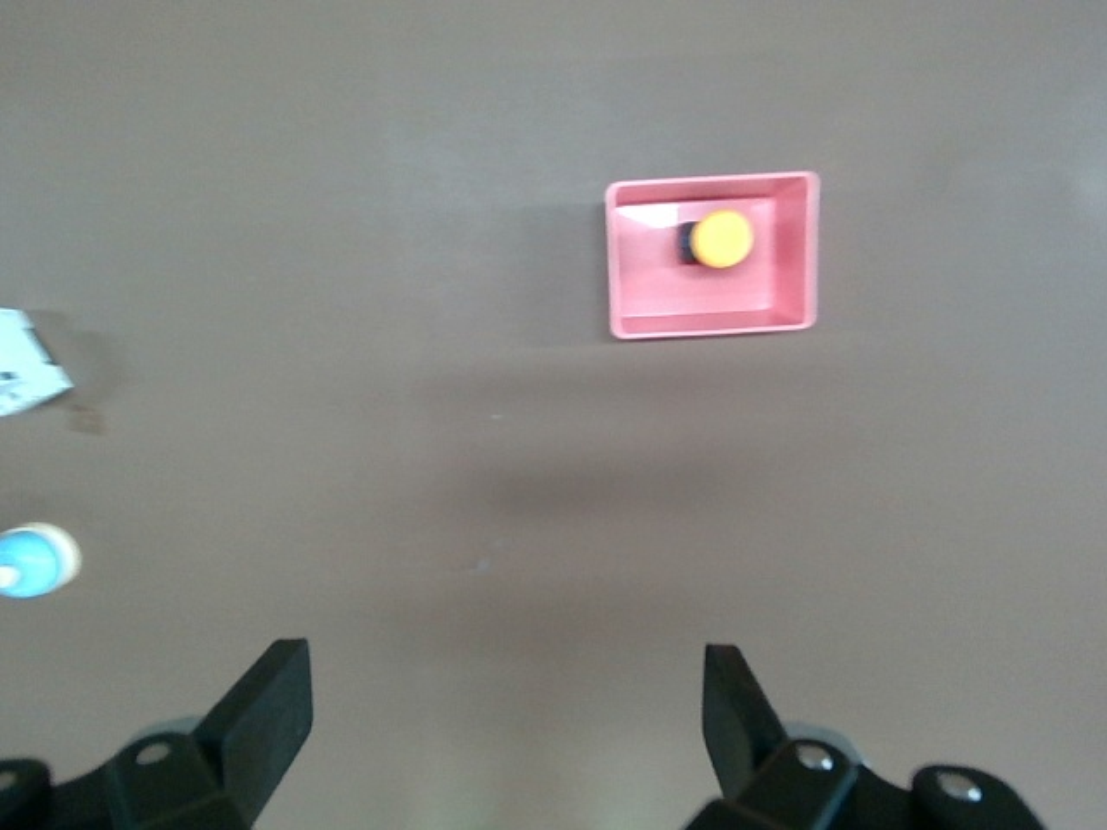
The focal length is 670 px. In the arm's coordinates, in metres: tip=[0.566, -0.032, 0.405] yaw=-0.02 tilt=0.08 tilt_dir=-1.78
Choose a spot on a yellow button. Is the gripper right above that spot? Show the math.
Yellow button: at (720, 242)
Spot straight below the gripper: (546, 397)
Error right in the picture: about 0.122 m
Error up in the picture: about 0.119 m
Picture right, in the arm's axes = (cos(yaw), sin(yaw)) = (cos(-0.02), sin(-0.02)) = (1.000, -0.020)
Picture up, in the arm's axes = (-sin(yaw), cos(yaw)) = (0.020, 1.000)
Move = error right * picture right + error up * picture up = 0.122 * (1.000, -0.020) + 0.119 * (0.020, 1.000) = (0.124, 0.117) m
Goal = tip + move = (0.566, -0.032) + (0.124, 0.117) = (0.690, 0.085) m
Length of the move = sqrt(0.124^2 + 0.117^2) = 0.170 m
Lined up (within 0.02 m)? 0.170 >= 0.02, so no
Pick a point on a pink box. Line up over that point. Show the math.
Pink box: at (663, 298)
Spot straight below the gripper: (546, 397)
Error right in the picture: about 0.095 m
Error up in the picture: about 0.081 m
Picture right, in the arm's axes = (cos(yaw), sin(yaw)) = (cos(-0.02), sin(-0.02)) = (1.000, -0.020)
Picture up, in the arm's axes = (-sin(yaw), cos(yaw)) = (0.020, 1.000)
Move = error right * picture right + error up * picture up = 0.095 * (1.000, -0.020) + 0.081 * (0.020, 1.000) = (0.097, 0.079) m
Goal = tip + move = (0.566, -0.032) + (0.097, 0.079) = (0.663, 0.047) m
Length of the move = sqrt(0.097^2 + 0.079^2) = 0.125 m
Already lined up (within 0.02 m)? 0.125 >= 0.02, so no
